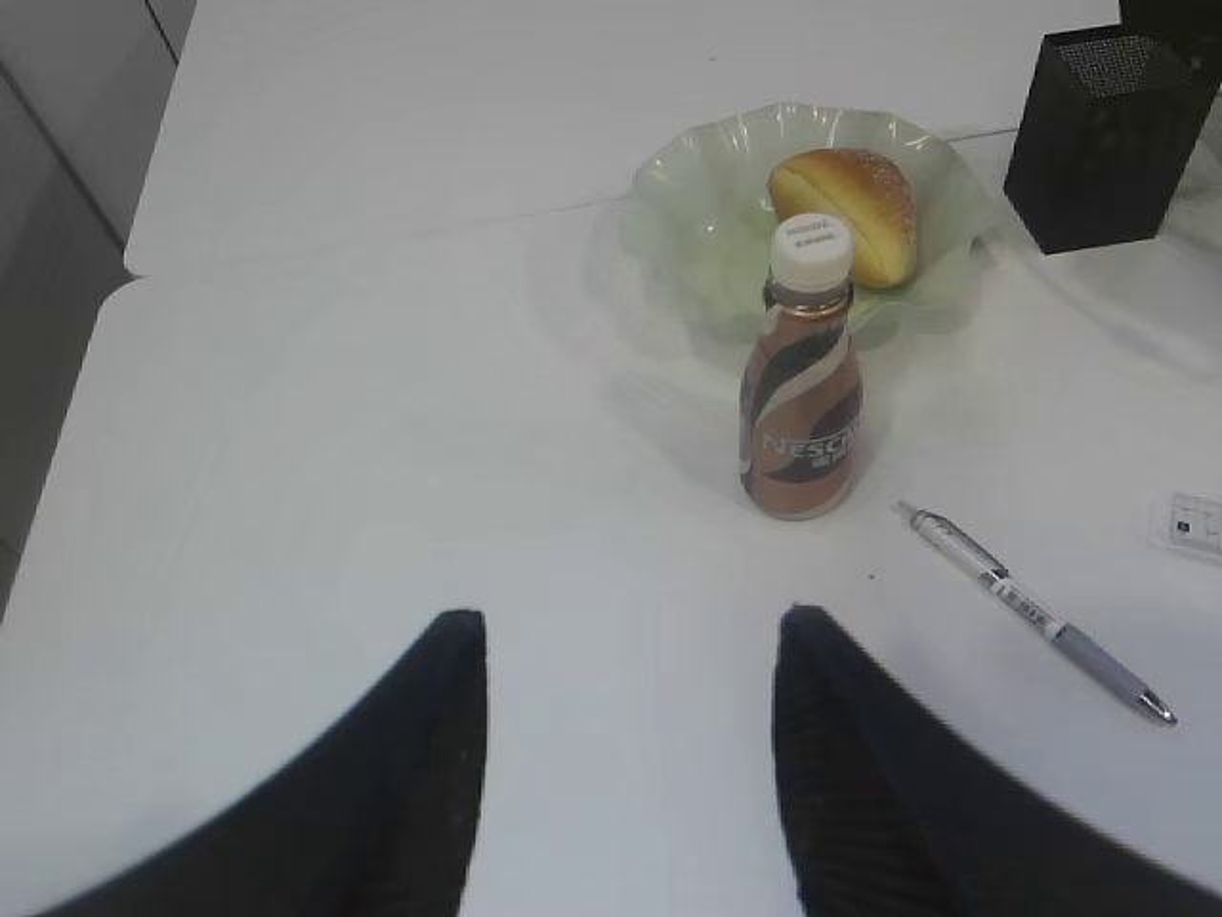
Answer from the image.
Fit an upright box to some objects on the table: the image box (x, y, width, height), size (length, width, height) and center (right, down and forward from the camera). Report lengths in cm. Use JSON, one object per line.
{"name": "brown plastic bottle", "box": [739, 214, 124, 306], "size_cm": [4.5, 4.1, 16.3], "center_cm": [8.5, -2.6, 42.2]}

